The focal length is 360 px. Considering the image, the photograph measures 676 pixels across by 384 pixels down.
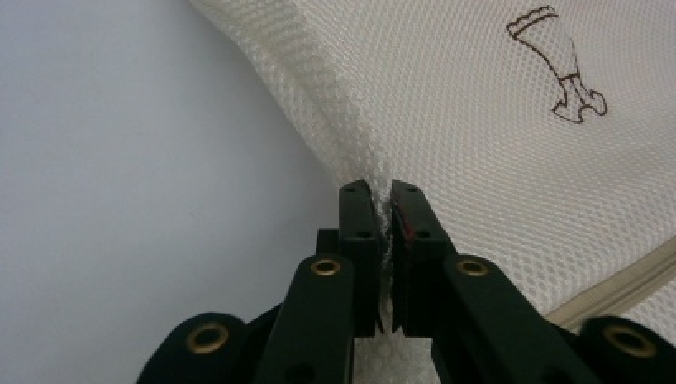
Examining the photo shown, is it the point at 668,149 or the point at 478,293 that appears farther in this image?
the point at 668,149

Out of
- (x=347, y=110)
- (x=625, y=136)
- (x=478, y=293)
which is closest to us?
(x=478, y=293)

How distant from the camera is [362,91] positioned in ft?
0.57

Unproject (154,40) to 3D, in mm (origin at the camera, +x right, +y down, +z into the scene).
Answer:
(-96, -79, 187)

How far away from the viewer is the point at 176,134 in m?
0.16

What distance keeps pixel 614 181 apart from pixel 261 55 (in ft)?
0.60

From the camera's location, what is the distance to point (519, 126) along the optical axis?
191 mm

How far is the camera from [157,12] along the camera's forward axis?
0.20m

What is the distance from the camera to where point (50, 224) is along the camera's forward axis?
0.14 meters

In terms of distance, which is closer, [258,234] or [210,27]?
[258,234]

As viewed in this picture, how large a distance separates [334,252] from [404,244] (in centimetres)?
1.6

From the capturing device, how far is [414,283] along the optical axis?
3.14 inches

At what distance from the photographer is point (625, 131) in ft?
0.68

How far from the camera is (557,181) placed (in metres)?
0.18

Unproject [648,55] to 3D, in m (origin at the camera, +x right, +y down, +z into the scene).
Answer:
(0.207, -0.091, 0.234)

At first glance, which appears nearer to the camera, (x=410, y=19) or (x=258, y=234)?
(x=258, y=234)

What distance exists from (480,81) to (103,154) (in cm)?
18.9

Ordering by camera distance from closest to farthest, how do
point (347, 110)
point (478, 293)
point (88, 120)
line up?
point (478, 293) < point (347, 110) < point (88, 120)

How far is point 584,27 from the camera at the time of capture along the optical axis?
0.23m

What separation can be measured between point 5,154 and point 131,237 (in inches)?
2.62

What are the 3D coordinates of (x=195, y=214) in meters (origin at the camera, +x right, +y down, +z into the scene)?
(-0.058, 0.009, 0.147)

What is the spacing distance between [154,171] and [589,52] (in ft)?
0.85

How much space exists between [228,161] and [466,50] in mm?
143
